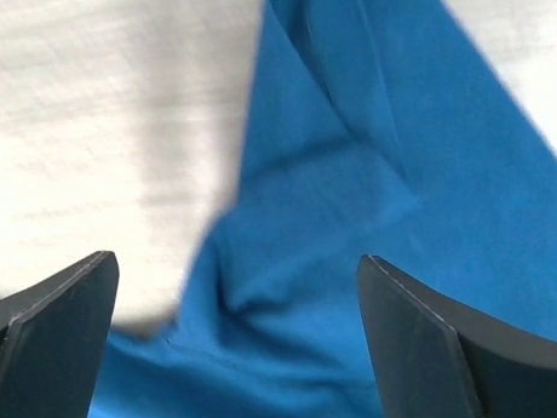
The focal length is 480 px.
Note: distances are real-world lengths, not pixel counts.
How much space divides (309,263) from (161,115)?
3.34 inches

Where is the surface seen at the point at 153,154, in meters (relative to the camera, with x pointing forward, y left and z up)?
(0.190, 0.051, 0.022)

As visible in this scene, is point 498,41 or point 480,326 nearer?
point 480,326

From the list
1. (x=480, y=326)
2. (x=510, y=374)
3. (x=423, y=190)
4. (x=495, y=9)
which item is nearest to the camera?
(x=510, y=374)

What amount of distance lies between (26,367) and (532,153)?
17.5cm

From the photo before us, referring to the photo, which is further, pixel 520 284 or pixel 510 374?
pixel 520 284

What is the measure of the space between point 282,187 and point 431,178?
5.7cm

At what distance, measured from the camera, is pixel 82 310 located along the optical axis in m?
0.12

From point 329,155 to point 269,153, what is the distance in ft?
0.08

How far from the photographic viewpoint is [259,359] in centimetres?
20.6

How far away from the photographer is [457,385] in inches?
3.29

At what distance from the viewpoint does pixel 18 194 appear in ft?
0.66

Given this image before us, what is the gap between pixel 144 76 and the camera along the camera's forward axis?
0.591 feet

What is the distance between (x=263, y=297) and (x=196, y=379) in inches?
2.15

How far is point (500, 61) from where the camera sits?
0.17m

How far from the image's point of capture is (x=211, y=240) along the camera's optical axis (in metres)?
0.20

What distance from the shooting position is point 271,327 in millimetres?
210

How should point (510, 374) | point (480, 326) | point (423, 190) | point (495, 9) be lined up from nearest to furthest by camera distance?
point (510, 374) → point (480, 326) → point (495, 9) → point (423, 190)

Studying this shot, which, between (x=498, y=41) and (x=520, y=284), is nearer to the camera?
(x=498, y=41)

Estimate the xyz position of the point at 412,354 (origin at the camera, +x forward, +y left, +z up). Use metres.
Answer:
(0.105, -0.029, -0.031)

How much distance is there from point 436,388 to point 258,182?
0.374 ft

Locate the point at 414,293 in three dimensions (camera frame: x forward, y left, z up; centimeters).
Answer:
(10.9, -3.0, -1.9)

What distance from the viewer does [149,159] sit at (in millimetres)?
191
